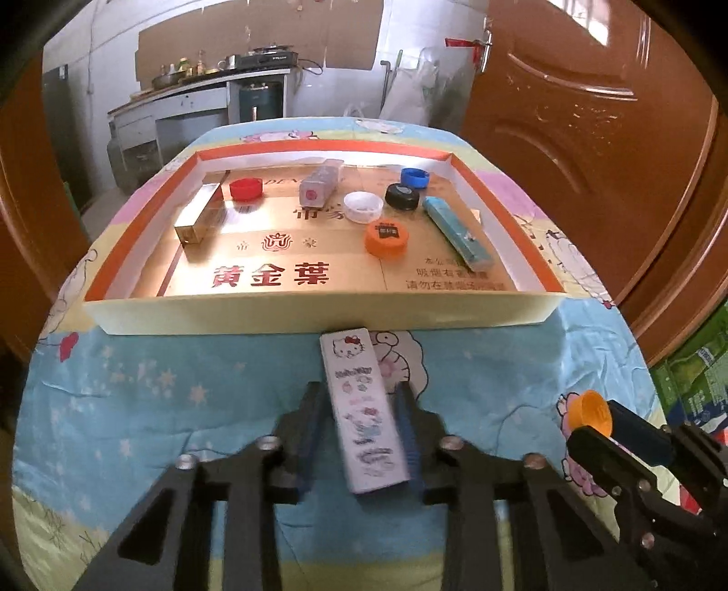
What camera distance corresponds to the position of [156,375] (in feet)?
0.386

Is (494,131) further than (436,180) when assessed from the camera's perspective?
Yes

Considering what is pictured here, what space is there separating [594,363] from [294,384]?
207 millimetres

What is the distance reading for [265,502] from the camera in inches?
2.23

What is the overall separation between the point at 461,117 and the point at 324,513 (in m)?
1.650

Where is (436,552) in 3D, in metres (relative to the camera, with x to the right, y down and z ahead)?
(0.031, 0.098, 0.083)

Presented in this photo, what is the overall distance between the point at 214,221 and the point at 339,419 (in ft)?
0.600

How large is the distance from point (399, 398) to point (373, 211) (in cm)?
14.2

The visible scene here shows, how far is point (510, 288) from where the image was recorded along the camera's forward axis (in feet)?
0.609

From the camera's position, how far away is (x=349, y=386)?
4.74 inches

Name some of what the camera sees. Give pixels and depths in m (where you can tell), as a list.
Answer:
- red cap [246,188]: 0.206 m
- clear box [319,182]
- blue case [457,230]: 0.197 m
- gold bar-shaped box [200,214]: 0.173 m
- brown door [592,137]
- shallow orange-rimmed tray [319,314]: 0.132 m

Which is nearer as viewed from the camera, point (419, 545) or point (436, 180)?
point (419, 545)

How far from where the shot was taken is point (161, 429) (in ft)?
0.335

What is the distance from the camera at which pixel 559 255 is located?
0.234m

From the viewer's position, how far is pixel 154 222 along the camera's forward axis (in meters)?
0.176

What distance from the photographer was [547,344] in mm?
154

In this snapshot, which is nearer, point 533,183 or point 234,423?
point 234,423

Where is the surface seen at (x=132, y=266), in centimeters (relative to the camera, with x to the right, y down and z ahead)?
(-16.7, -3.7, 15.0)
